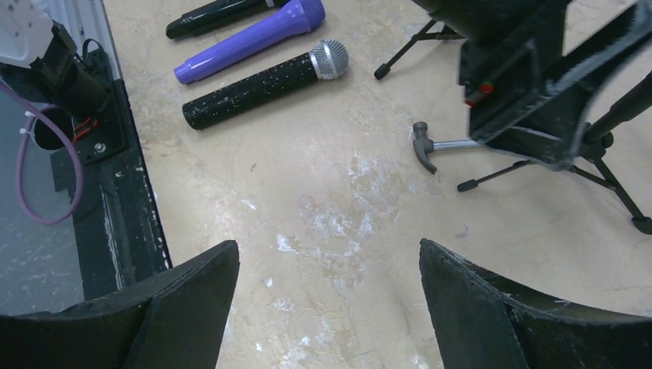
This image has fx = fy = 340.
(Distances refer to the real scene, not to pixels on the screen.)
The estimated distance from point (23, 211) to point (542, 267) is 0.669 metres.
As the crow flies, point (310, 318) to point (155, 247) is 0.219 metres.
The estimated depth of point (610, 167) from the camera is 0.377 metres.
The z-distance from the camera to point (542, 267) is 0.355 metres.
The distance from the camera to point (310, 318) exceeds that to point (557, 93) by 0.197 metres.
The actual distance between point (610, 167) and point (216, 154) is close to 0.482 metres.
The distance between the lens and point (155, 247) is 0.423 metres.
